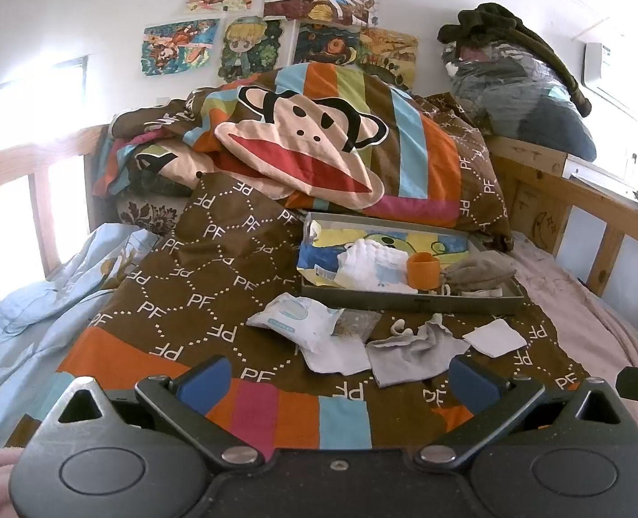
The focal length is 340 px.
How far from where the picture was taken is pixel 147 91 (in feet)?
4.659

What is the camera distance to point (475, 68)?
111.0 centimetres

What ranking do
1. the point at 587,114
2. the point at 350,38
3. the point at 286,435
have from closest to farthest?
the point at 286,435, the point at 587,114, the point at 350,38

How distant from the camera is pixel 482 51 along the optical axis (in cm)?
106.9

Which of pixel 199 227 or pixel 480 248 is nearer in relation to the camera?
pixel 199 227

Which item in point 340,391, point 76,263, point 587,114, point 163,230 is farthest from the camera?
point 587,114

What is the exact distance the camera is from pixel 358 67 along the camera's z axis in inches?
54.32

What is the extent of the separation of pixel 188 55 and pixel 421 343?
1.678 m

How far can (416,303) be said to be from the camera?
481 mm

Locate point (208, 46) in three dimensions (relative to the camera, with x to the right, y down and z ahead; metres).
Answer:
(-0.560, -1.047, 1.340)

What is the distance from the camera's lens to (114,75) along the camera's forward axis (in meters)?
1.374

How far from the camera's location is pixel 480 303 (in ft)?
1.575

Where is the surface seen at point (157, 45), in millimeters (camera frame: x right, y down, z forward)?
(-854, -1108, 1326)

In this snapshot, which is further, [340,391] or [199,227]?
[199,227]

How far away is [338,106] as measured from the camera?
0.761m

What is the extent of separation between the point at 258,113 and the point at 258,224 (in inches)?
10.17

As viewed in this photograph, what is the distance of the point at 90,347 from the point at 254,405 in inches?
7.75

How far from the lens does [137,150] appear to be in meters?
0.602

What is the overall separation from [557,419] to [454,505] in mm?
38

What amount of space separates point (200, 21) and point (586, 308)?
6.194ft

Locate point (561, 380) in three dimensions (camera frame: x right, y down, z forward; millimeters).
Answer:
(318, 159, 335)

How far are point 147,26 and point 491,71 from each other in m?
1.693

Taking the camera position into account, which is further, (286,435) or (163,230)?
(163,230)
